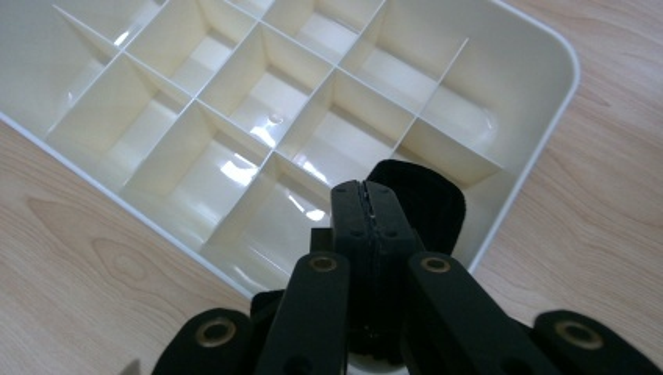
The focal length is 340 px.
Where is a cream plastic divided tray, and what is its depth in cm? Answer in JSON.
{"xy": [136, 67], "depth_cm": 22.5}
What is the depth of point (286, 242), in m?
0.233
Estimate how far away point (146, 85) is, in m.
0.241
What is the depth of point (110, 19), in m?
0.246
